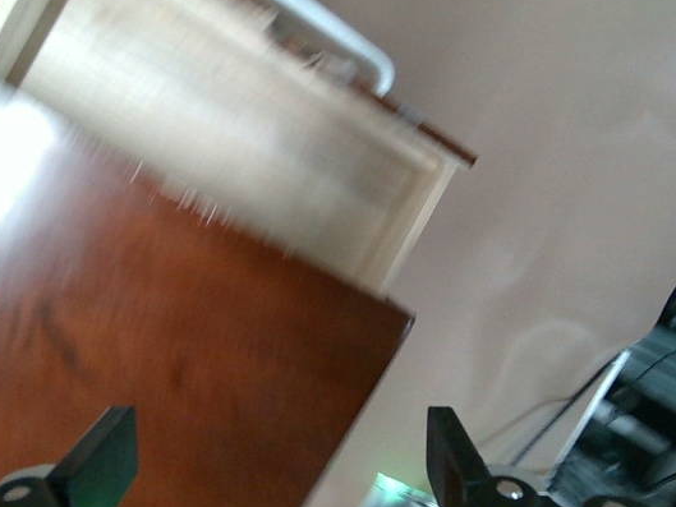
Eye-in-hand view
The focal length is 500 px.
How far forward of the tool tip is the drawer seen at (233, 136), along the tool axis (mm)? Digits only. 226
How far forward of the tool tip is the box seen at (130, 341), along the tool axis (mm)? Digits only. 146
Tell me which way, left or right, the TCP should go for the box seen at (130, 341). left
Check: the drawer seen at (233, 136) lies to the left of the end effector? yes
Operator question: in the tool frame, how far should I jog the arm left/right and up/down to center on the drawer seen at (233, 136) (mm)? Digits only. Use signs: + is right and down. [-51, -116]
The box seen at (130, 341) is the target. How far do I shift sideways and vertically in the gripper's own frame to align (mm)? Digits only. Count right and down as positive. [-105, 20]
